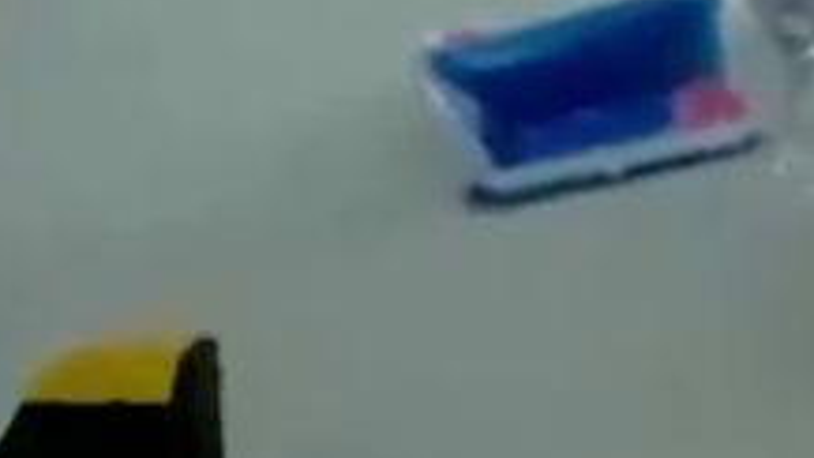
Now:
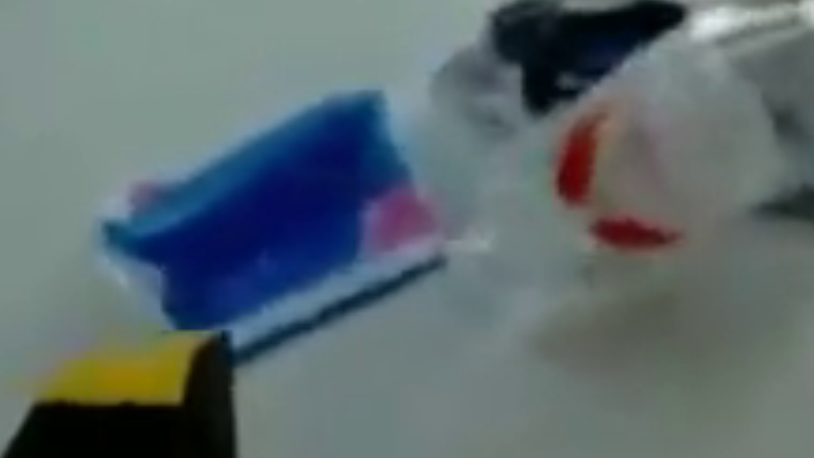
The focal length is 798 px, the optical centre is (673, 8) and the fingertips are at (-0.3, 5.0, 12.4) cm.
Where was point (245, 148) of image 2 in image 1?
[573, 15]
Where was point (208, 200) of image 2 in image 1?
[537, 51]
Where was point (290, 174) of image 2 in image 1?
[613, 45]
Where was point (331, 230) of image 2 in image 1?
[641, 103]
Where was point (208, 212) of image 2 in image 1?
[538, 60]
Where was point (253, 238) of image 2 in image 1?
[570, 95]
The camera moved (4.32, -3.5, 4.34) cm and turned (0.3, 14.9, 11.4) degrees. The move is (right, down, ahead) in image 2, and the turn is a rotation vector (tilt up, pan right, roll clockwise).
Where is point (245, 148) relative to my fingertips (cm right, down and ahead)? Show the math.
In image 1: (573, 15)
Lens distortion: too large to triangulate
Estimated depth ≈ 27.9 cm
Right of the camera ≈ -16.9 cm
Down from the camera ≈ 5.5 cm
Offset = (right, down, depth) - fingertips = (-16.9, 5.5, 27.9) - (-0.3, 5.0, 12.4) = (-16.6, 0.5, 15.5) cm
Between the fingers? no
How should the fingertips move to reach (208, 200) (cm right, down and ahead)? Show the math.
In image 1: (537, 51)
Lens distortion: too large to triangulate
Estimated depth ≈ 26.1 cm
Right of the camera ≈ -17.8 cm
Down from the camera ≈ 7.4 cm
Offset = (right, down, depth) - fingertips = (-17.8, 7.4, 26.1) - (-0.3, 5.0, 12.4) = (-17.5, 2.4, 13.7) cm
Between the fingers? no
